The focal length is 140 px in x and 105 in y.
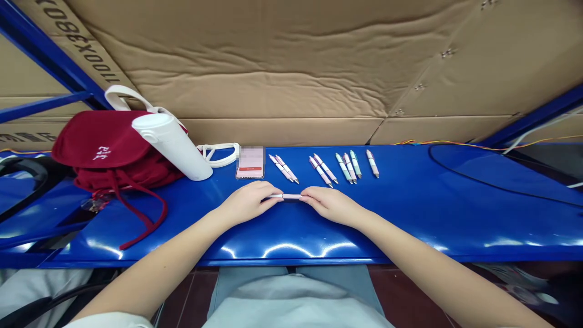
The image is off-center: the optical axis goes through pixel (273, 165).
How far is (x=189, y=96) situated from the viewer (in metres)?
0.364

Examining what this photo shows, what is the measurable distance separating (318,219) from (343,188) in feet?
0.400

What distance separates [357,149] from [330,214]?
13.77 inches

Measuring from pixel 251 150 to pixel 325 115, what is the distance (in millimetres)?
260

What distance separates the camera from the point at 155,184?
338 millimetres

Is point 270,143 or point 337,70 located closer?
point 337,70

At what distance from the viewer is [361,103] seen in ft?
1.267

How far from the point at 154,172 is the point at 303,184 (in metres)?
0.347

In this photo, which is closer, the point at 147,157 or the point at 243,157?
the point at 147,157

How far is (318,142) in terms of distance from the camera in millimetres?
497

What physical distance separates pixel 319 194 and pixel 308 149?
0.251m

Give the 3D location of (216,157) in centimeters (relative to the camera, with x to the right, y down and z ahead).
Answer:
(-19.0, -3.4, 48.1)

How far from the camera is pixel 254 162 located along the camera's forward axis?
1.402 feet

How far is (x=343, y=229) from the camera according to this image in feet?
0.912

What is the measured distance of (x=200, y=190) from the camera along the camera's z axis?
0.360 meters

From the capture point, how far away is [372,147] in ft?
1.640

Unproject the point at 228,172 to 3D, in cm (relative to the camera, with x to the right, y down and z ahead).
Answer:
(-12.4, 2.7, 40.6)

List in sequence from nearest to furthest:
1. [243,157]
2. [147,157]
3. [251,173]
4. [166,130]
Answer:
[166,130] < [147,157] < [251,173] < [243,157]

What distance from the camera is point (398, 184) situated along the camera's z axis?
362 millimetres

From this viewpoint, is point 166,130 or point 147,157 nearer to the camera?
point 166,130

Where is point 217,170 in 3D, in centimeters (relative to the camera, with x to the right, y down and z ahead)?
(-16.0, 2.1, 41.4)

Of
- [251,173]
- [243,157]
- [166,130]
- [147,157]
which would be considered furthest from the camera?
[243,157]

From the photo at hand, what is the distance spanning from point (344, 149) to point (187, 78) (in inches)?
19.64
